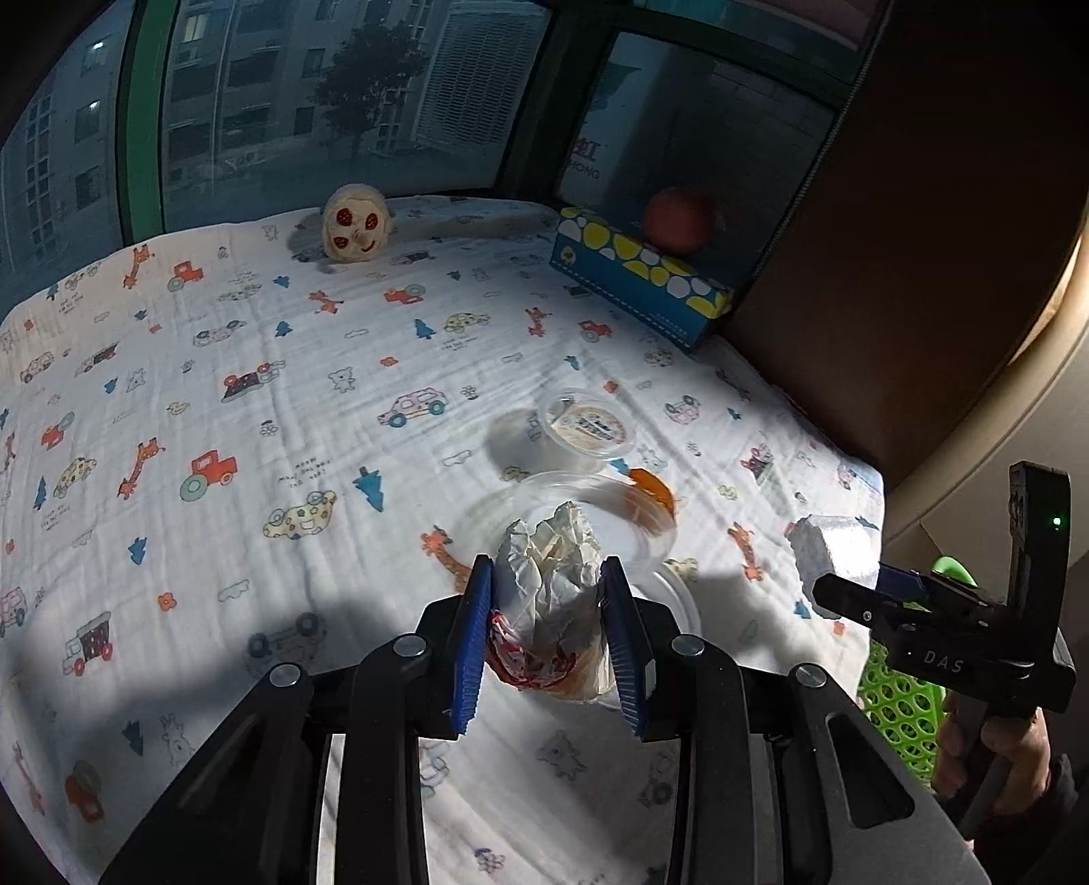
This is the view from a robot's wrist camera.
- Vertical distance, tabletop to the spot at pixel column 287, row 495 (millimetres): 0
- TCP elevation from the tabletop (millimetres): 95
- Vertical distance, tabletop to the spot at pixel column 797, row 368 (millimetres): 44
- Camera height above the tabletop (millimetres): 213
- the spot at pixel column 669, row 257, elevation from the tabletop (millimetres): 84
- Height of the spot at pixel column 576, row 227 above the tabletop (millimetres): 66
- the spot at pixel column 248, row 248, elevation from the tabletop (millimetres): 22
